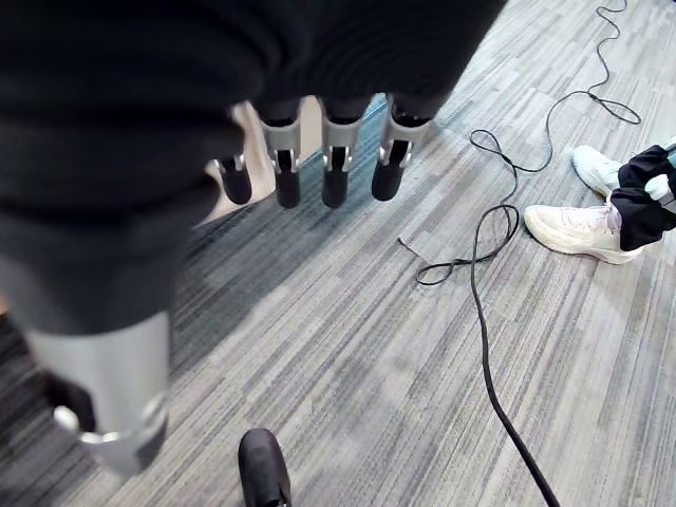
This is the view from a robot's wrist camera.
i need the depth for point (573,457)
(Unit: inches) 26.0 inches, roughly.
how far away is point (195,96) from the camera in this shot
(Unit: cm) 6.2 centimetres.
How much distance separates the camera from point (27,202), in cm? That's 6.8 centimetres.
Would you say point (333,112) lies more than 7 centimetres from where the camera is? Yep.
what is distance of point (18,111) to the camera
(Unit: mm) 54 millimetres, roughly.
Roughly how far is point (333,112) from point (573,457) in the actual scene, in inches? It comes to 32.8 inches.
